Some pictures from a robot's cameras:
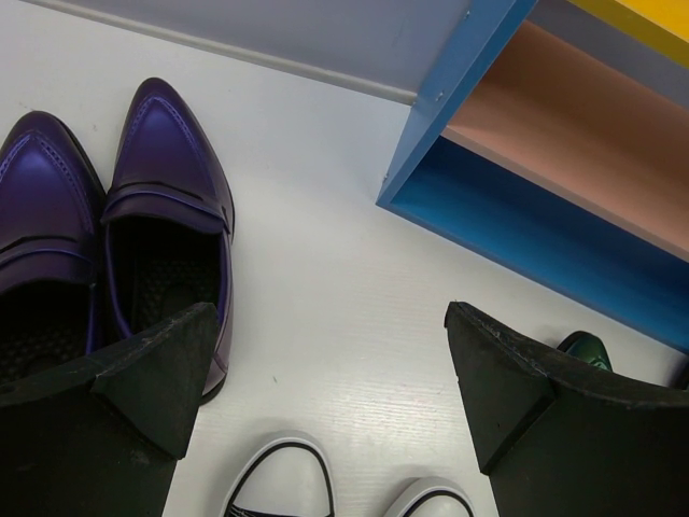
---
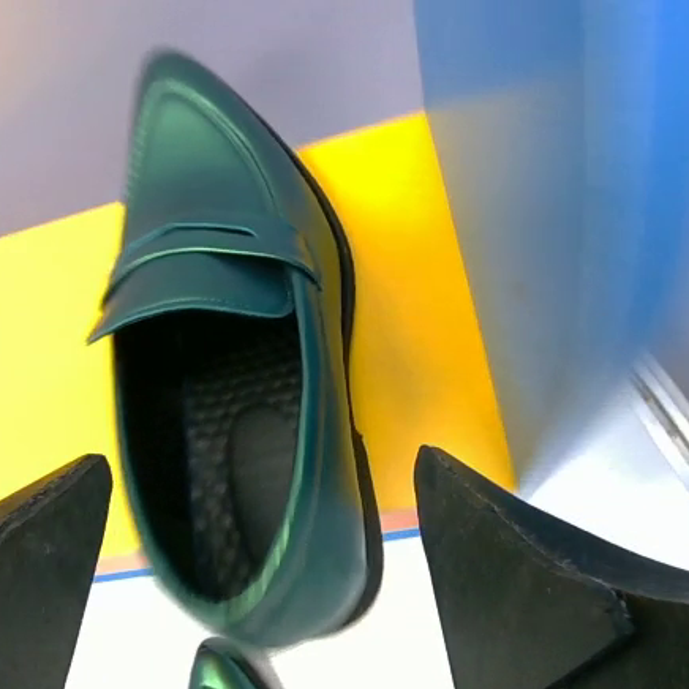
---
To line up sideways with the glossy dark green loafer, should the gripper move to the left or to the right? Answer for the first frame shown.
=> right
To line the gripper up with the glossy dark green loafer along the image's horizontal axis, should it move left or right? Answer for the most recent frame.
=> left
